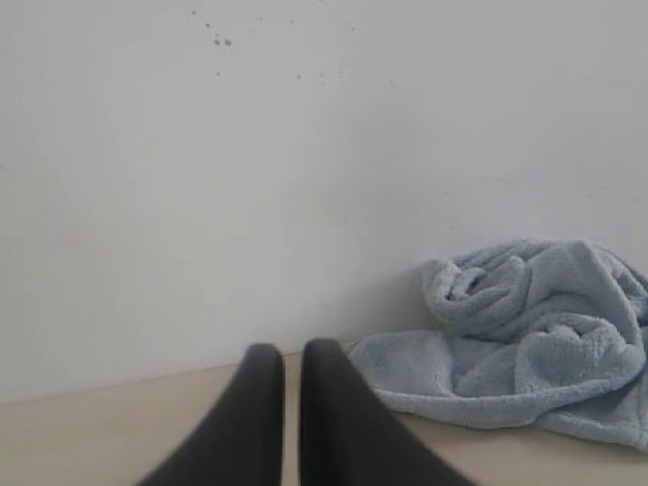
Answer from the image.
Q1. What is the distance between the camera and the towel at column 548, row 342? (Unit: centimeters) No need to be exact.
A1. The camera is 56 centimeters from the towel at column 548, row 342.

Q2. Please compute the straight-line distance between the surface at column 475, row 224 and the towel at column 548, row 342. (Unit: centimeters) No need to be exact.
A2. About 18 centimeters apart.

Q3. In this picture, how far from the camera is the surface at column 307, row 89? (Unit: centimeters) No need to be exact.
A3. I'd say 64 centimeters.

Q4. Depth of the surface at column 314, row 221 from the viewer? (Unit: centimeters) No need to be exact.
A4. Approximately 68 centimeters.

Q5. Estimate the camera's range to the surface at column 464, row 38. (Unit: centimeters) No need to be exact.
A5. 66 centimeters or so.

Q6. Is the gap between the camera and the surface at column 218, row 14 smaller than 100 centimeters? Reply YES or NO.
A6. YES.

